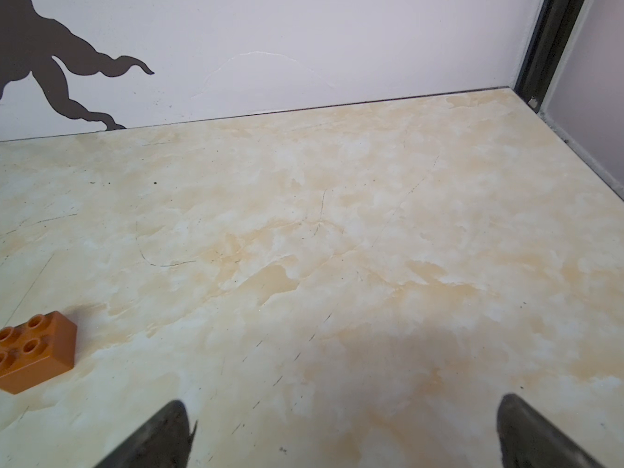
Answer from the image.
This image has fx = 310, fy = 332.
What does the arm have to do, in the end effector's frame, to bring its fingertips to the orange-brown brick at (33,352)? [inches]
It's 7.0 in to the left, 1.9 in down and 2.7 in forward in the gripper's frame.
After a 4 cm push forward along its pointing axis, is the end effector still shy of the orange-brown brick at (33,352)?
Yes.
